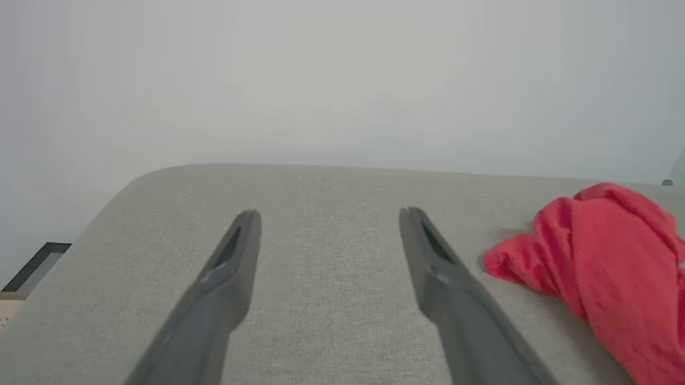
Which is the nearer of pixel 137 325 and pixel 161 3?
pixel 137 325

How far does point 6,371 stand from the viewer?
0.243 m

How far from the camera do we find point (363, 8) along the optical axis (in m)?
0.488

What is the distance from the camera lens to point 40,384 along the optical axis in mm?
239

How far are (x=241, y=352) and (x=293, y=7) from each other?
446mm

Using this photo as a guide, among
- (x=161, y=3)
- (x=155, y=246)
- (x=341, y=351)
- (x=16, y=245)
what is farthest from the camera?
(x=16, y=245)

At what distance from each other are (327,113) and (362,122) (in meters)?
0.061

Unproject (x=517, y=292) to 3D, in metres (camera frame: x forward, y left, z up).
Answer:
(0.326, -0.158, -0.090)

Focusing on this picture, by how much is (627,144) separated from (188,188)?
0.747 metres

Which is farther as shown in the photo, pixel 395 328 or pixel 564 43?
pixel 564 43

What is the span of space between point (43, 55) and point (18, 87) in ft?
0.272

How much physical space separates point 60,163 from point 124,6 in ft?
1.106

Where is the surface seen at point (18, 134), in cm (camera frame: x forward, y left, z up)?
(58.1, 58.1, 10.3)

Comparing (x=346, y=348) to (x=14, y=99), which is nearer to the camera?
(x=346, y=348)

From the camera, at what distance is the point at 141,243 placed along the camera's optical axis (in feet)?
1.167

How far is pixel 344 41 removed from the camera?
1.685 ft

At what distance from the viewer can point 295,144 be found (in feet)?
1.998

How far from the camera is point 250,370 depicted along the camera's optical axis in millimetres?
254

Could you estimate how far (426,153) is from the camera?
2.058 ft

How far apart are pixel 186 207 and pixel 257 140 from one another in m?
0.228

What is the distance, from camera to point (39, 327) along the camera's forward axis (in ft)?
0.898

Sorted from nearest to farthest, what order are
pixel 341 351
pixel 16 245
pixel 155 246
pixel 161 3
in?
pixel 341 351
pixel 155 246
pixel 161 3
pixel 16 245

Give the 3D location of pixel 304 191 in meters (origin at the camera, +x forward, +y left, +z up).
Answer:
(0.430, 0.047, 0.001)
